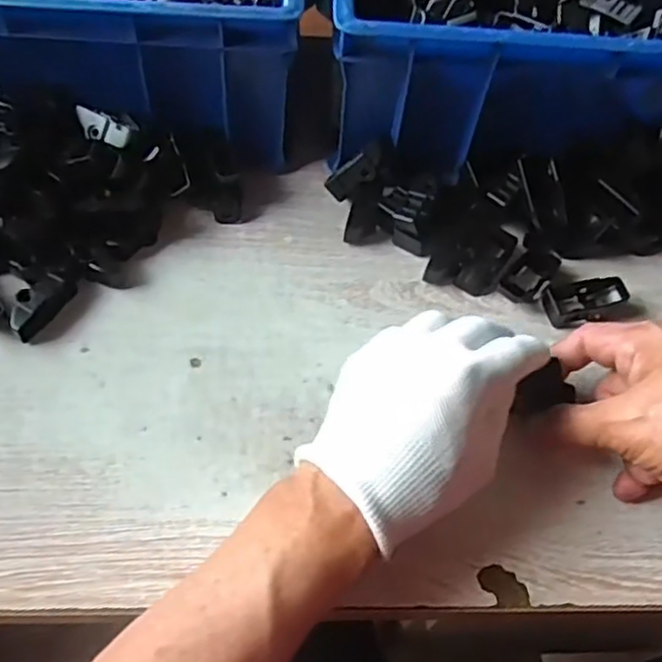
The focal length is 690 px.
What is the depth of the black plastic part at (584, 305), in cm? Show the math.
Edge pixels: (543, 309), (629, 295)
Physical size: about 5.7 cm
Apparent size = sqrt((629 - 543)^2 + (309 - 295)^2) = 87 px
Distance = focal length * physical size / apparent size = 690 * 5.7 / 87 = 45.2 cm
